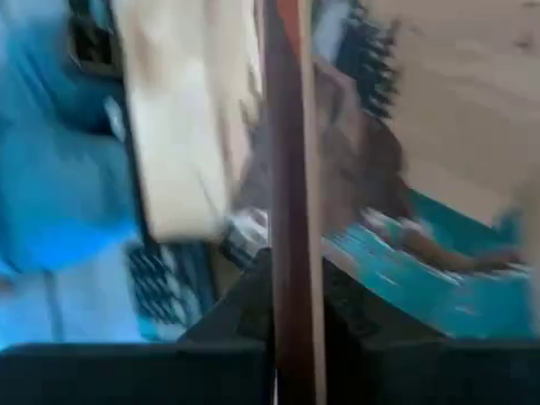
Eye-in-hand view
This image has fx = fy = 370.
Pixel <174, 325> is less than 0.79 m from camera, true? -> yes
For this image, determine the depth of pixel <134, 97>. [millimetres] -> 345 mm
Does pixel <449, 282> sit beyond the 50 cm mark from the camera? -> no
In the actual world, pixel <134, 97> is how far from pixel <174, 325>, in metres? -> 0.223 m
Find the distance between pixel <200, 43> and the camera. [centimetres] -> 29.6 cm
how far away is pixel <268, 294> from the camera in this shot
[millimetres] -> 74 mm
